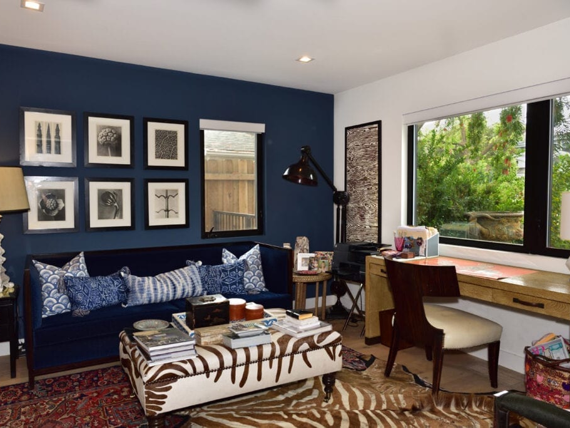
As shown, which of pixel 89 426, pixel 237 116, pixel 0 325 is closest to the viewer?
pixel 89 426

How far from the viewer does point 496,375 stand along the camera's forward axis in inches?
116

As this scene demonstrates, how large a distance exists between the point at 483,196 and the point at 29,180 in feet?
12.2

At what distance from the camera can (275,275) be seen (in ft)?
12.9

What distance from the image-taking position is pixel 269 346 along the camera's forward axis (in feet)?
8.00

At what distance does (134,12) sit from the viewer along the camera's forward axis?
272cm

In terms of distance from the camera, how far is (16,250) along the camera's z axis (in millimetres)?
3400

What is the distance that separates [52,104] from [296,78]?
7.36ft

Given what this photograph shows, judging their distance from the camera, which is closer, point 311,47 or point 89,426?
point 89,426

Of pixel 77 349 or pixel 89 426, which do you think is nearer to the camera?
pixel 89 426

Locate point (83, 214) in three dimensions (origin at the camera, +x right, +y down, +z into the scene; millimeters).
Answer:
(-1731, 0, 3654)

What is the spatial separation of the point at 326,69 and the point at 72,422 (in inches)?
133

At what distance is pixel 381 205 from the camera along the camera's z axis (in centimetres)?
446

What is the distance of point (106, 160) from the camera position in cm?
372

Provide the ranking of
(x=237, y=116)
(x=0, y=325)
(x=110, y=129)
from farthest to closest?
(x=237, y=116) > (x=110, y=129) > (x=0, y=325)

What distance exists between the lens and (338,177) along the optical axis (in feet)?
16.5

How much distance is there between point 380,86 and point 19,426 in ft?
13.2

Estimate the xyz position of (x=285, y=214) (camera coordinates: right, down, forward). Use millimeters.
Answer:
(-2, 0, 4744)

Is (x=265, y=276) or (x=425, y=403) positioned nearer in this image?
(x=425, y=403)

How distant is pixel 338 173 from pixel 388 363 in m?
2.51

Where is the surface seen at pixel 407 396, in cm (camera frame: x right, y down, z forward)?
(77, 115, 274)

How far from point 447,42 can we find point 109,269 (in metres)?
3.23

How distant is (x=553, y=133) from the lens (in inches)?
123
